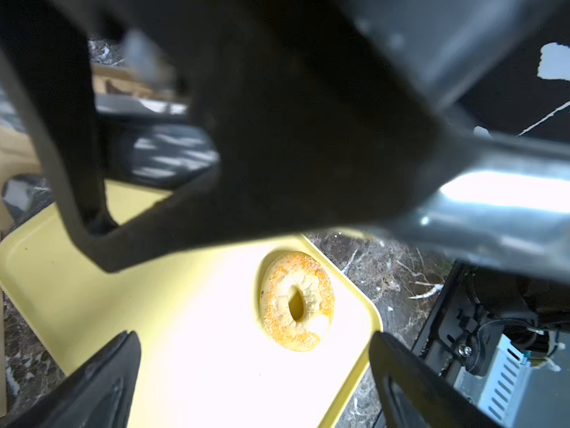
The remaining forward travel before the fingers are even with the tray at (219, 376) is 9.2 centimetres.
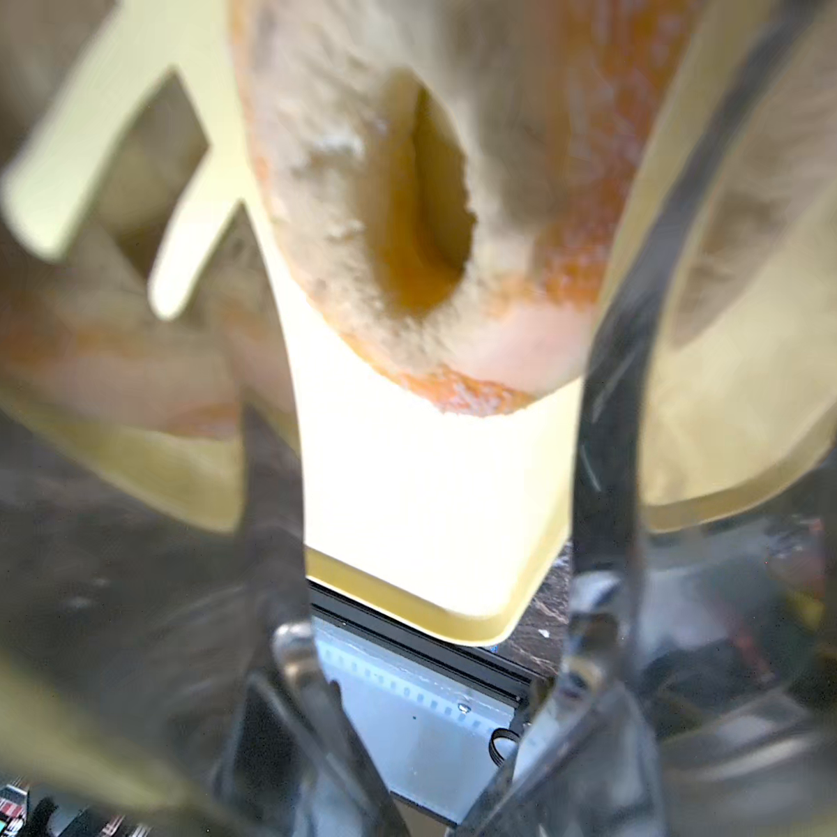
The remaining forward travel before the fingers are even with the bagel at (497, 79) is 1.0 centimetres.
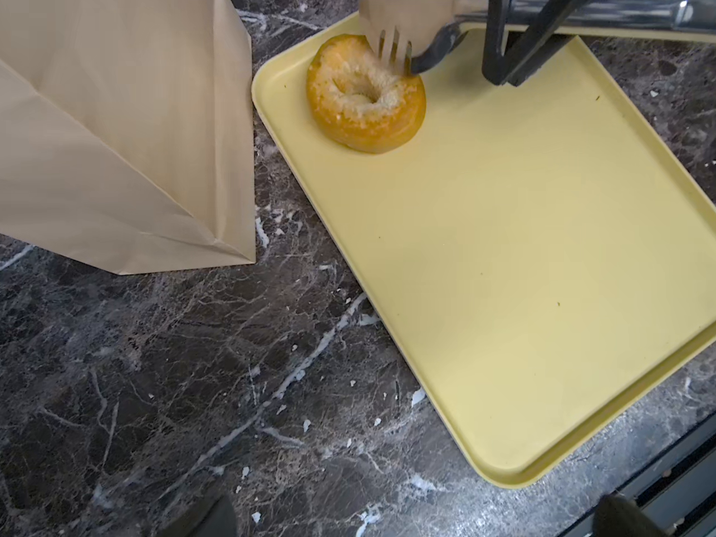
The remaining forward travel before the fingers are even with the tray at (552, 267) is 22.2 centimetres.
